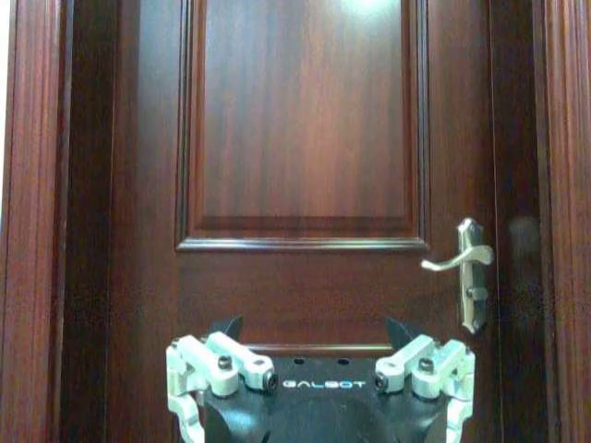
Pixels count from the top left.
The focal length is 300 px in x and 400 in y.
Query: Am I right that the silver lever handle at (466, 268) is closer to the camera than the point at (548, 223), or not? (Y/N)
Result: N
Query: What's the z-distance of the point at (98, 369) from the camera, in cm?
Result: Roughly 48.3cm.
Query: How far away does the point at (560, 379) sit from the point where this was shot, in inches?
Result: Estimated at 16.5in.
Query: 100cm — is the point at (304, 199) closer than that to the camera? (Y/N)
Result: Y
